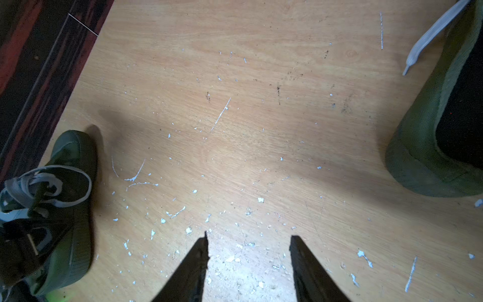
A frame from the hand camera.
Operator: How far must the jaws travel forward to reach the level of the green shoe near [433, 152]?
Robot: Still 2 in.
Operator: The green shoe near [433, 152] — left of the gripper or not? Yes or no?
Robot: no
